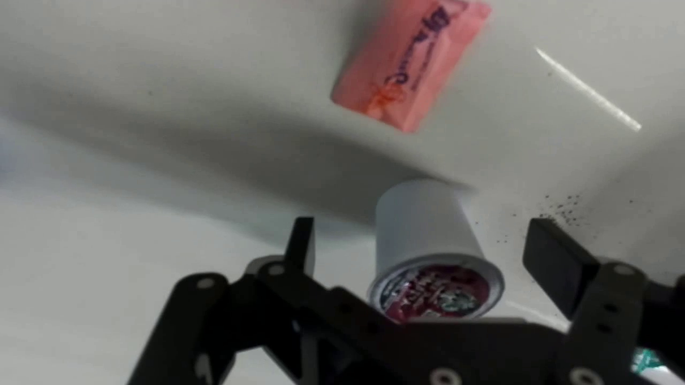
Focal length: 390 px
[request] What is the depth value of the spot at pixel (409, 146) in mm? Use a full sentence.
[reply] From the lens, the spot at pixel (409, 146) is about 151 mm away.
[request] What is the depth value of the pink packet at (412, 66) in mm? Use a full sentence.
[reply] From the lens, the pink packet at (412, 66) is about 120 mm away.
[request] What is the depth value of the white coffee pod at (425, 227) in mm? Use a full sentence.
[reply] From the lens, the white coffee pod at (425, 227) is about 141 mm away.
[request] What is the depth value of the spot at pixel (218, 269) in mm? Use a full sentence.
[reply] From the lens, the spot at pixel (218, 269) is about 201 mm away.
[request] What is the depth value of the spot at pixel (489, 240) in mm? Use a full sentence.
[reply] From the lens, the spot at pixel (489, 240) is about 192 mm away.
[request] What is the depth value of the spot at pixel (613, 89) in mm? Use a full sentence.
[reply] From the lens, the spot at pixel (613, 89) is about 137 mm away.
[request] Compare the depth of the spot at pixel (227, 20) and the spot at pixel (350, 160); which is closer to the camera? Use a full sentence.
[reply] Between the spot at pixel (227, 20) and the spot at pixel (350, 160), the one that comes first in depth is the spot at pixel (227, 20).
